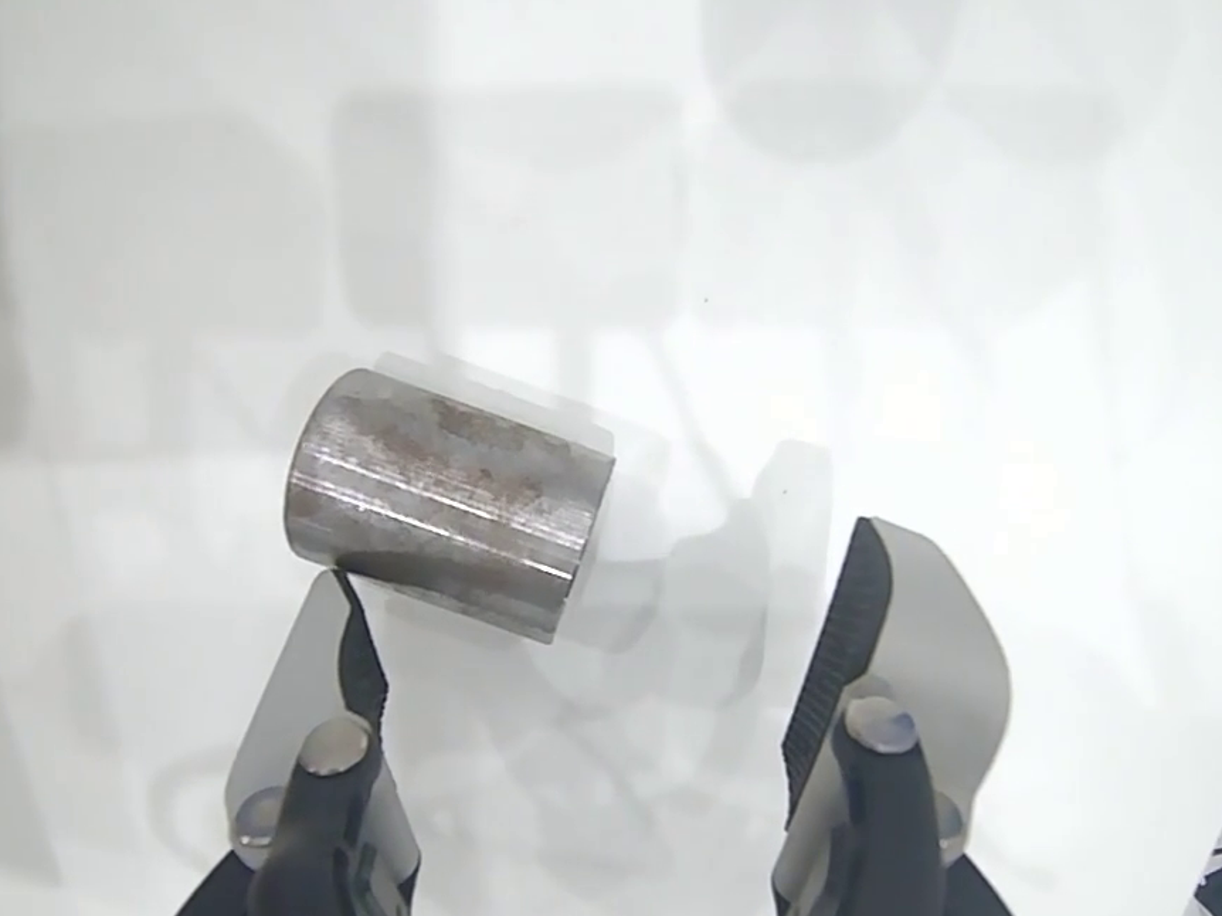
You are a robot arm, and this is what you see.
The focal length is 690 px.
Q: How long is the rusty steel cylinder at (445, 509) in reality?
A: 0.052 metres
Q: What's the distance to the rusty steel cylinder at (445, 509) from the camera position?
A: 0.117 metres
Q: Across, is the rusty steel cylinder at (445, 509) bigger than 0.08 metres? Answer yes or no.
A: no
